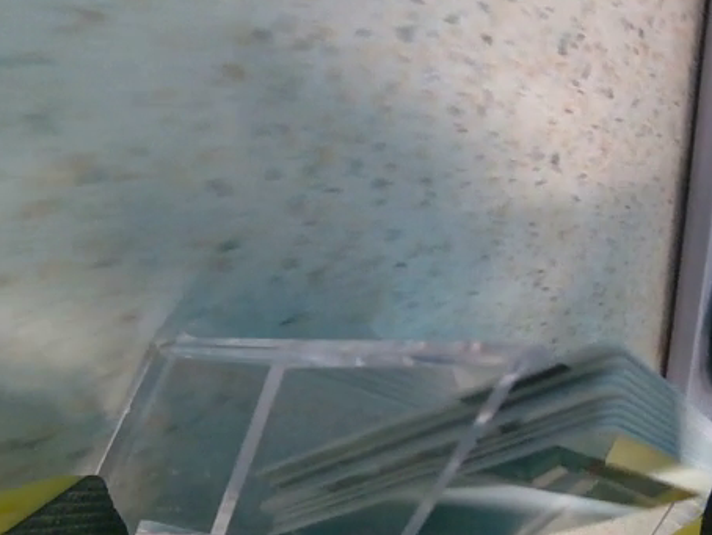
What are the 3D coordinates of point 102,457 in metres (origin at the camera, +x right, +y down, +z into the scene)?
(-0.043, 0.033, 0.106)

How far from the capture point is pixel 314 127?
119 mm

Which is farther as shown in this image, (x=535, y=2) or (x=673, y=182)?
(x=673, y=182)

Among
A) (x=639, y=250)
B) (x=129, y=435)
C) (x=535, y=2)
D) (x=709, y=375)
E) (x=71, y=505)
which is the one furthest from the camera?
(x=709, y=375)

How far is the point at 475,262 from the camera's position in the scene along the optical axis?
0.17 m

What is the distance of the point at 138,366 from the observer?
107mm

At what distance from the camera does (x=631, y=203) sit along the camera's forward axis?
222mm

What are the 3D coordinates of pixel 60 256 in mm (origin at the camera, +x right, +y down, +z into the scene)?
(-44, -2, 94)

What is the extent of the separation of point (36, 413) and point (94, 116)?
0.152 feet

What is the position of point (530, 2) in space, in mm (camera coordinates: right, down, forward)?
(44, -67, 153)

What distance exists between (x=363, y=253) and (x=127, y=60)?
61 millimetres

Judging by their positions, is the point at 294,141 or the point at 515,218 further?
the point at 515,218

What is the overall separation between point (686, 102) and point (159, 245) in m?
0.22

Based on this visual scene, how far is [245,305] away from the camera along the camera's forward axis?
118 mm

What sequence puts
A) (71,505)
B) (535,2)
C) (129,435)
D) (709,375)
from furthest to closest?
1. (709,375)
2. (535,2)
3. (129,435)
4. (71,505)

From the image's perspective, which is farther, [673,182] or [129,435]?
[673,182]

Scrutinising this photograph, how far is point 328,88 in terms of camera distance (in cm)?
11.9

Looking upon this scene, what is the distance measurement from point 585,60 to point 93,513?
168 millimetres

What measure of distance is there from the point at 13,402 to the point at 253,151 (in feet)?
0.18

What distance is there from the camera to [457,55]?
14.0 cm

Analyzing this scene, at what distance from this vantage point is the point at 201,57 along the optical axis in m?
0.10

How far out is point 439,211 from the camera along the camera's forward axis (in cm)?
14.9

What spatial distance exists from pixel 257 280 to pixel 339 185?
1.01 inches
